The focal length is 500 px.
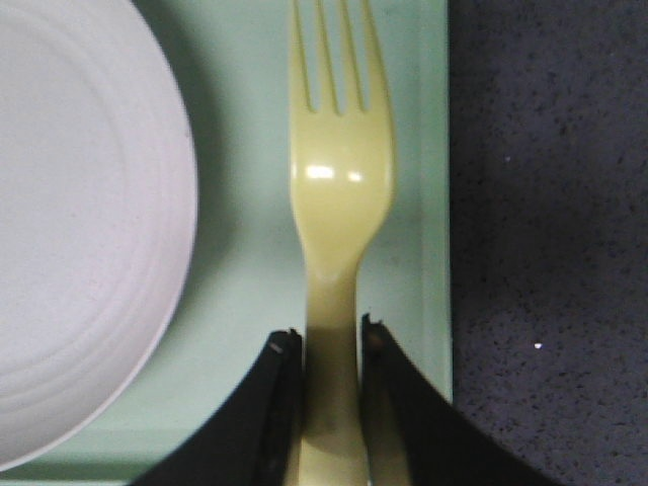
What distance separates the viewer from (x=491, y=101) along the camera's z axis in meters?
0.206

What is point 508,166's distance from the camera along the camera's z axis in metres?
0.207

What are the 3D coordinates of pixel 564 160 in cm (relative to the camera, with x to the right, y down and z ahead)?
(10.0, -2.9, 20.6)

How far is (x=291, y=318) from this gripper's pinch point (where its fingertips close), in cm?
9.9

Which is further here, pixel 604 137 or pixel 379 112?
pixel 604 137

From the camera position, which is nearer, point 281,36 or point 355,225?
point 355,225

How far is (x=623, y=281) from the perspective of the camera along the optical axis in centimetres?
20.8

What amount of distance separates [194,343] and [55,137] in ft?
0.345

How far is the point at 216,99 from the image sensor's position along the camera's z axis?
209 mm

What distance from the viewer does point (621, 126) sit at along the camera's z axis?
204 mm

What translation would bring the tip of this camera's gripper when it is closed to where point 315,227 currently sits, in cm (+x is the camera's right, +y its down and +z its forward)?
(-0.4, -3.3, 0.0)

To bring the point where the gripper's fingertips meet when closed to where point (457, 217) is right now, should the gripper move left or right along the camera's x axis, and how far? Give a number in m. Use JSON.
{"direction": "right", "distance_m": 0.054}

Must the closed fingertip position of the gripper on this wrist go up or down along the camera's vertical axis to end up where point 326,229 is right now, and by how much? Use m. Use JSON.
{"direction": "up", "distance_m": 0.032}

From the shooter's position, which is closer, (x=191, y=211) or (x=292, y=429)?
(x=292, y=429)

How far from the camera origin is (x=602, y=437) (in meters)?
0.213

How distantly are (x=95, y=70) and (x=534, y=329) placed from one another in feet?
0.699

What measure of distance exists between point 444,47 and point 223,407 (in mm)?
169

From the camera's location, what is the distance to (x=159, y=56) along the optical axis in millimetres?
180

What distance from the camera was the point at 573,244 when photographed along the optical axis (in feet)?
0.683

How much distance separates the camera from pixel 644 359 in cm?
21.0

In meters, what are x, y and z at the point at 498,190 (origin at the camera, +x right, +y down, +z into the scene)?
(0.074, -0.017, 0.208)

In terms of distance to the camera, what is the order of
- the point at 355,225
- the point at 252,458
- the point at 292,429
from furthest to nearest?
the point at 355,225
the point at 292,429
the point at 252,458

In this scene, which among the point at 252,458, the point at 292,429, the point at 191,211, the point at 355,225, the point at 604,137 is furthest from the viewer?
the point at 604,137

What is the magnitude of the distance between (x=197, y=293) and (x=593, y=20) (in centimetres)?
19.8

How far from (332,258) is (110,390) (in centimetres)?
12.7

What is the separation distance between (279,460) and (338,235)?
0.179 feet

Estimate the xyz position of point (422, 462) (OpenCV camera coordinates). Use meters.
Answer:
(0.013, 0.030, 0.064)
